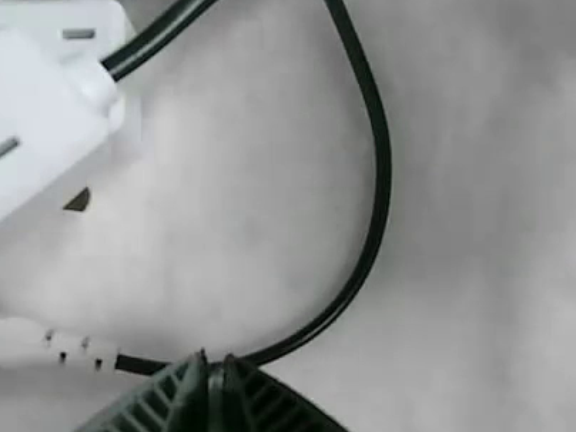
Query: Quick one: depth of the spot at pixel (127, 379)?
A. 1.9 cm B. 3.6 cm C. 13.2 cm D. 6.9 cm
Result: C. 13.2 cm
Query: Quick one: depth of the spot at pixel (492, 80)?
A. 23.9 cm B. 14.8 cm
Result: B. 14.8 cm
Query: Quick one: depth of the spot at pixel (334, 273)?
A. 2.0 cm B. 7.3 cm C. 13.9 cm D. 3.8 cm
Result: C. 13.9 cm
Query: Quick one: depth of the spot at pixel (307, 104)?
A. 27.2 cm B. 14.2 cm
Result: B. 14.2 cm
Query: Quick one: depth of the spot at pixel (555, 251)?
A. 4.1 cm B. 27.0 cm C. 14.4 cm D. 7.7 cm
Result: C. 14.4 cm
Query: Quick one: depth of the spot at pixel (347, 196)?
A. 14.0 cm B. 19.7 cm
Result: A. 14.0 cm
